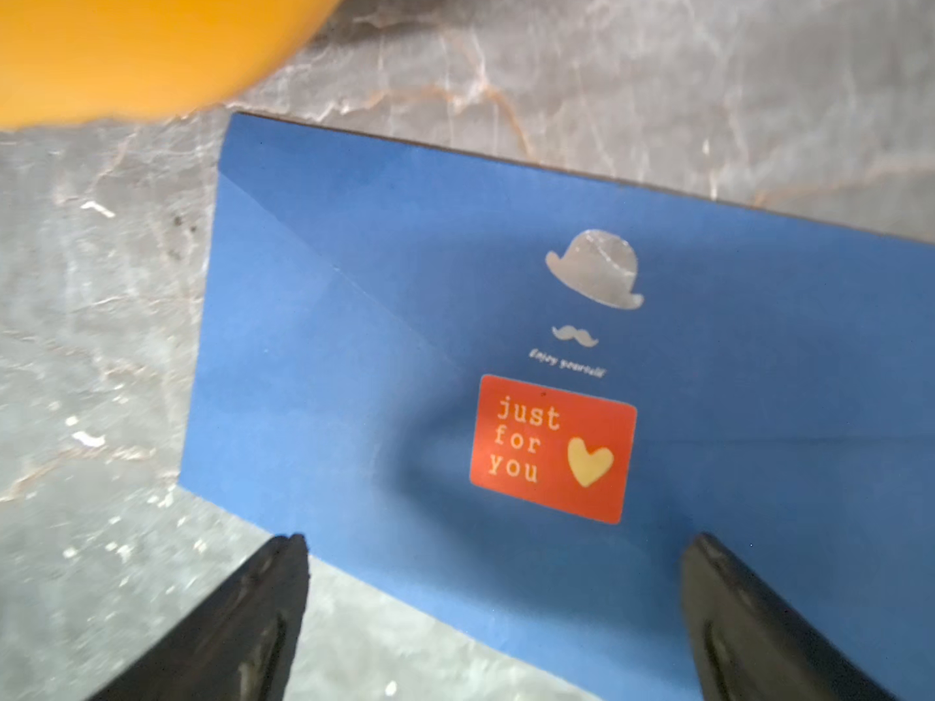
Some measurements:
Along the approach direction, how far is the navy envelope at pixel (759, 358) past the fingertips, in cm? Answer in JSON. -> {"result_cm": 1.6}
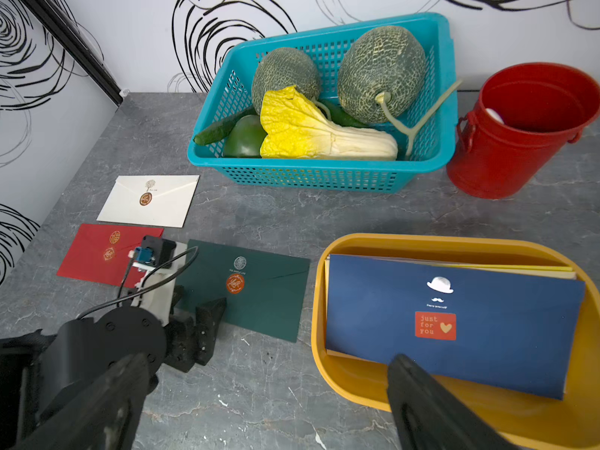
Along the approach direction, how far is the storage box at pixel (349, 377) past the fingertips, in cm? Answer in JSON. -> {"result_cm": 12.0}
